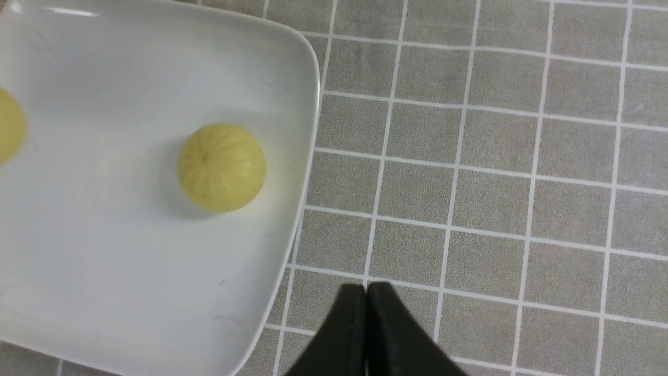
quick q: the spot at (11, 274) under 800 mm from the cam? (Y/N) Y.
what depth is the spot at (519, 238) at 300 mm.
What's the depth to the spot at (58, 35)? 344 mm.
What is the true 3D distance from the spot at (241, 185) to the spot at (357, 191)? 77 mm.
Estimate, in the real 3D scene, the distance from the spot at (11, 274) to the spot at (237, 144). 189 mm.
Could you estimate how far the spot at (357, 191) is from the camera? 315 mm.
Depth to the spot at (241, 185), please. 288 mm.
